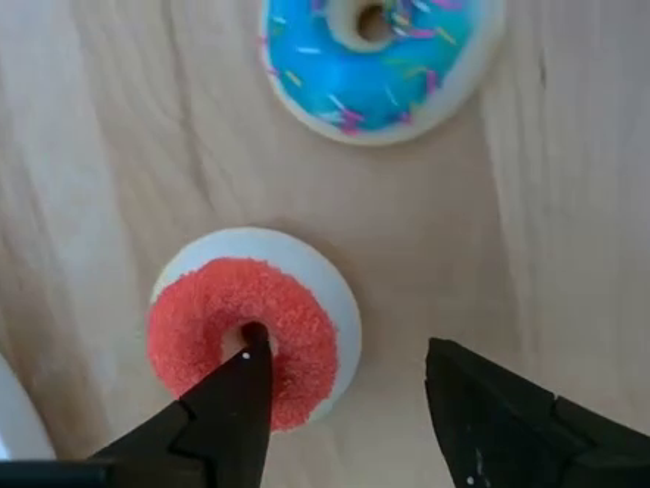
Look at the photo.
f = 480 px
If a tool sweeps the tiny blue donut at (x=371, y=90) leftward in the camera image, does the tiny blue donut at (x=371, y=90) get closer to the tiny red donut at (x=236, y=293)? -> yes
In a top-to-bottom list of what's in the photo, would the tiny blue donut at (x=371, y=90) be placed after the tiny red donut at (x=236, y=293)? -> no
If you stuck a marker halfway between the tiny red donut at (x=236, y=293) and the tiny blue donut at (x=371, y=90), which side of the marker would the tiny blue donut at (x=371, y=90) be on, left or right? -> right
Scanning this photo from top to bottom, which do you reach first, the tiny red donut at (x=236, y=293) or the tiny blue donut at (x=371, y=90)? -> the tiny blue donut
